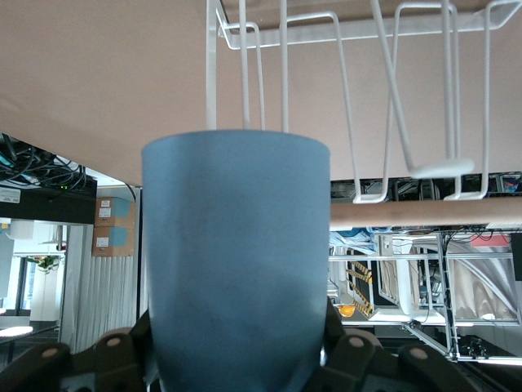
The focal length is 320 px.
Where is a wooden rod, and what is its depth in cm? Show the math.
Location: (424, 213)
Edges: (425, 201), (426, 226)
Size in pixels = sqrt((426 - 425)^2 + (226 - 201)^2) = 25 px
Actual size: about 1.3 cm
Depth = focal length * actual size / size in pixels = 320 * 1.3 / 25 = 16.6 cm
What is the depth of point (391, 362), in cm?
10.6
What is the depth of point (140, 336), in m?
0.12
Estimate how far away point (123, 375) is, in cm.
8.6
